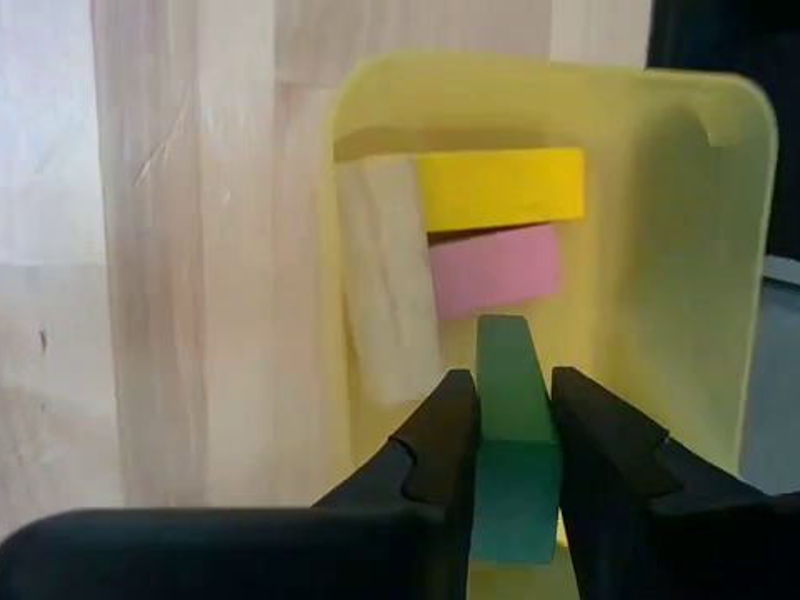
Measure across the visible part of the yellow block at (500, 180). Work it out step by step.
Actual span ≈ 2.4 cm
Endpoints: (499, 150), (502, 225)
Apparent span = √((502 − 499)² + (225 − 150)²) = 75 px
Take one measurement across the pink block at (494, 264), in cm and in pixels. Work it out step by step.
Actual span ≈ 2.4 cm
Endpoints: (488, 233), (503, 304)
Apparent span = √((503 − 488)² + (304 − 233)²) = 73 px
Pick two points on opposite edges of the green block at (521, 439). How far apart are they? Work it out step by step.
Actual span ≈ 1.1 cm
Endpoints: (483, 438), (556, 440)
Apparent span = √((556 − 483)² + (440 − 438)²) = 73 px
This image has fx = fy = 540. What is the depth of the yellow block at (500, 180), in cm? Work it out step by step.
Depth = focal length × actual span / apparent span = 540 × 2.4 / 75 = 17.3 cm
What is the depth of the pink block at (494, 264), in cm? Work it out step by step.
Depth = focal length × actual span / apparent span = 540 × 2.4 / 73 = 17.8 cm
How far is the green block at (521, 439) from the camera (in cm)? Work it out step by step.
Depth = focal length × actual span / apparent span = 540 × 1.1 / 73 = 8.1 cm
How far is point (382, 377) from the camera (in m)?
0.161
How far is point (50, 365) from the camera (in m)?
0.152
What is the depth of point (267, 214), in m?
0.165
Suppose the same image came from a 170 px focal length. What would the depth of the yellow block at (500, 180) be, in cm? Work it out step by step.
Depth = focal length × actual span / apparent span = 170 × 2.4 / 75 = 5.4 cm
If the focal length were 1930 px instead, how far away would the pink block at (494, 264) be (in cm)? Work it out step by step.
Depth = focal length × actual span / apparent span = 1930 × 2.4 / 73 = 63.5 cm
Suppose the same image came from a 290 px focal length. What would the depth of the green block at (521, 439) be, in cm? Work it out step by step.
Depth = focal length × actual span / apparent span = 290 × 1.1 / 73 = 4.4 cm
